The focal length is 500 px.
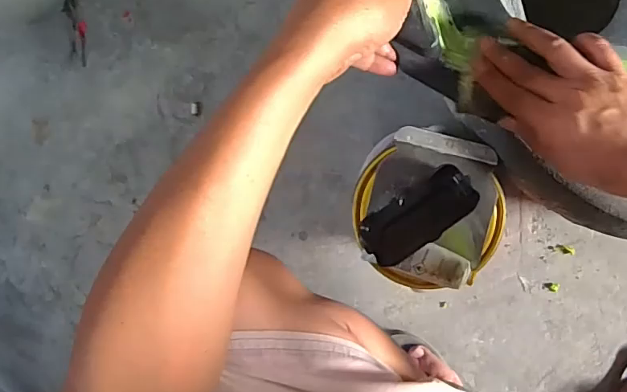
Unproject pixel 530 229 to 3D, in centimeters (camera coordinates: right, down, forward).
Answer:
(28.3, 4.7, 60.6)

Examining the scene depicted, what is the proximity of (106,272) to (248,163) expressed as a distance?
9.9 centimetres

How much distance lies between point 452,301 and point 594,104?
39.4 centimetres

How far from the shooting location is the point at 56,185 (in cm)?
74.0

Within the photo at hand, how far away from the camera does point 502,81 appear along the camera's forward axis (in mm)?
356

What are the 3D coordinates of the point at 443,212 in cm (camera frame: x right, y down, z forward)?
(11.8, 1.5, 43.9)

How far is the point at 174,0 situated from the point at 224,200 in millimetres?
512

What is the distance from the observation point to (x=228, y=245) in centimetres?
26.2

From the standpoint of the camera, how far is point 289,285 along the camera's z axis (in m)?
0.348

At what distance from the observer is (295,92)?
0.892 feet

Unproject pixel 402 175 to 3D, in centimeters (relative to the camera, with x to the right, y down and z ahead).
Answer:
(8.3, -2.0, 46.1)

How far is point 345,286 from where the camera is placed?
2.171 feet

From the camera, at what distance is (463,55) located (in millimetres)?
380

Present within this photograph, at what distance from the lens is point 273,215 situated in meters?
0.676

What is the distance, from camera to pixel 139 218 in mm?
257
